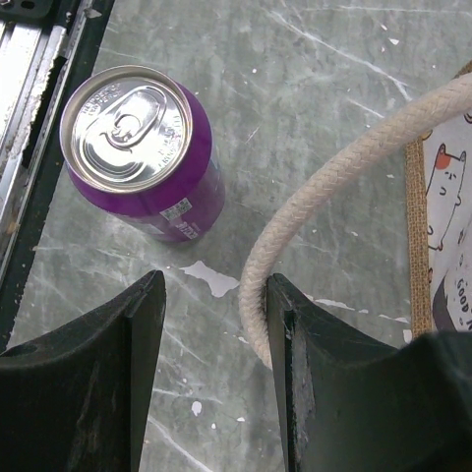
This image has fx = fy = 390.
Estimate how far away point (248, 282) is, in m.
0.139
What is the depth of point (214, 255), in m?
0.259
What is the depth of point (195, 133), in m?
0.155
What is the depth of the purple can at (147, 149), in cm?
15.9
